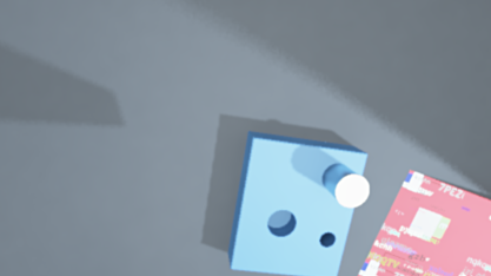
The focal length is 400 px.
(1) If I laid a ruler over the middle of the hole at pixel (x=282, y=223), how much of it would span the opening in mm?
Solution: 15 mm.
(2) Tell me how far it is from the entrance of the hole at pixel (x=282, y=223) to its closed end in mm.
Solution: 12 mm.
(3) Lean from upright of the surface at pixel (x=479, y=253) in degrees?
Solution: 80 degrees.
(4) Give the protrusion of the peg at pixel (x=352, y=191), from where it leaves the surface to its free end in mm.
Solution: 21 mm.
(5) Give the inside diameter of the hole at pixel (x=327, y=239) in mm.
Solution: 9 mm.
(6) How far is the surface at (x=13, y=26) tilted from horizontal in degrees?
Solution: 0 degrees.
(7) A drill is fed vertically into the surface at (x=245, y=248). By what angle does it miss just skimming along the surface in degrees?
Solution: 90 degrees.
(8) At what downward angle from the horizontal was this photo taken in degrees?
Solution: 77 degrees.
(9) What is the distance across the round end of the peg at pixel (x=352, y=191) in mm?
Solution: 15 mm.
